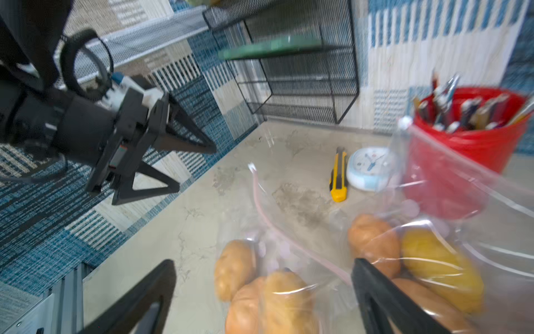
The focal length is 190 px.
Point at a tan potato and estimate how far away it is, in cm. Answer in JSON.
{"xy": [242, 318], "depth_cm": 23.2}
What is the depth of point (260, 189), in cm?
49.1
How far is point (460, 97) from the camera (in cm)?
26.8
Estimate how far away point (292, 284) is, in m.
0.236
